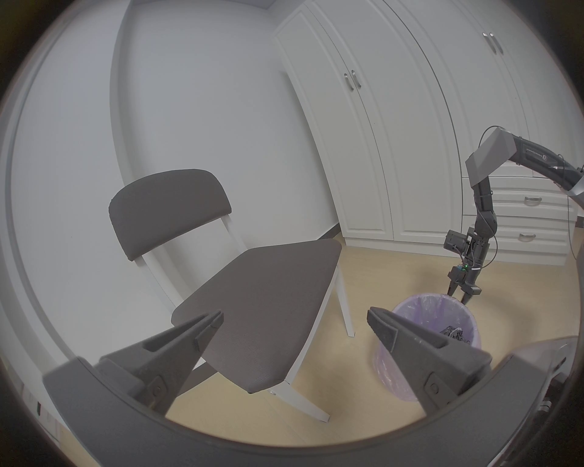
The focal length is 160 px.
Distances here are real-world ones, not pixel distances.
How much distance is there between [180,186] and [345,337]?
0.814m

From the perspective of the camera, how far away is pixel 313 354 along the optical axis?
0.525m

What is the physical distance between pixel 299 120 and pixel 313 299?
138.8 cm

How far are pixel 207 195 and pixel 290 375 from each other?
0.543 metres

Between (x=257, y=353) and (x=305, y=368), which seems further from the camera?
(x=305, y=368)

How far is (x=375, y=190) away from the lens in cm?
84.2

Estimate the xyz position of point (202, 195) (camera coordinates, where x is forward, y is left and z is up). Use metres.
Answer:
(0.478, 0.299, 0.131)

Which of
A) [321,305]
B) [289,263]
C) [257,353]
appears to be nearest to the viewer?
[257,353]

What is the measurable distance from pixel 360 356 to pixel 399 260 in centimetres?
62.8

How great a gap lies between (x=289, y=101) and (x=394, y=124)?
910 millimetres

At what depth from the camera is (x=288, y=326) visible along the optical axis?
208mm

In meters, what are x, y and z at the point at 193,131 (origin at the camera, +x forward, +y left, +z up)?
(0.687, 0.543, 0.568)

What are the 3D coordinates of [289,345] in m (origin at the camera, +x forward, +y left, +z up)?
(0.179, 0.002, -0.145)

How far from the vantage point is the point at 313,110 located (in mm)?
842

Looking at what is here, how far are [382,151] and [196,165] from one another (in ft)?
3.266

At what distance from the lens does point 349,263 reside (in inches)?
39.67

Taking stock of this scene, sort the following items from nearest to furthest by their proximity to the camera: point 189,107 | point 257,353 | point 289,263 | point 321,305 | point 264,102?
point 257,353
point 321,305
point 289,263
point 189,107
point 264,102

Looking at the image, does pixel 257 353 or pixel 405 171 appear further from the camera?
pixel 405 171

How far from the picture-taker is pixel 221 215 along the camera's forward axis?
0.537m

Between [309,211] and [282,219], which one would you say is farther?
[309,211]

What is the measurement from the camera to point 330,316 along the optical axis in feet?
2.223

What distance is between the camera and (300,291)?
274 mm

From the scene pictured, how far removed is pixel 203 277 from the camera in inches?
30.51
